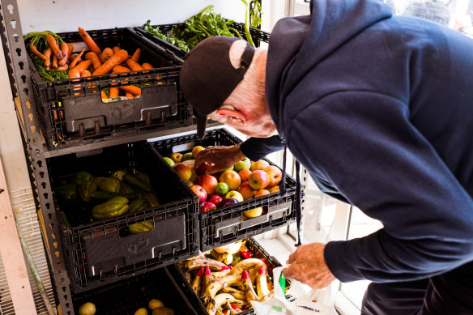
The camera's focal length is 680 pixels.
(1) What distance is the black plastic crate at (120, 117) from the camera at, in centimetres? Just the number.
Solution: 173
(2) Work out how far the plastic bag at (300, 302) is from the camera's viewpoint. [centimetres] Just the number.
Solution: 184
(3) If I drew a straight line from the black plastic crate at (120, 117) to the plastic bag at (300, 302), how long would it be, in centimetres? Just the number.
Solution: 69
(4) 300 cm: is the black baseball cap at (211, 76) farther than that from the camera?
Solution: no
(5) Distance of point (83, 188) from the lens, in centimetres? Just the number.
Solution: 197
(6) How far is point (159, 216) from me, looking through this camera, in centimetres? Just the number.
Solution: 178
